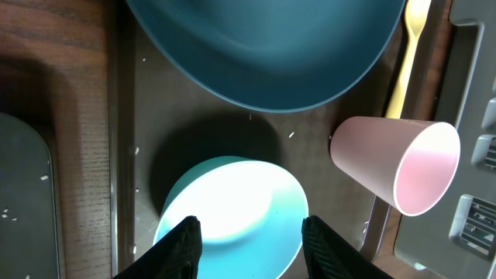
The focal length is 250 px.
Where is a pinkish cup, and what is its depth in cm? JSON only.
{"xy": [397, 153], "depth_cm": 17.9}
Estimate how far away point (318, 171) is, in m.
0.26
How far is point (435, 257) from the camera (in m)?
0.31
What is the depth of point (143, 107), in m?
0.18
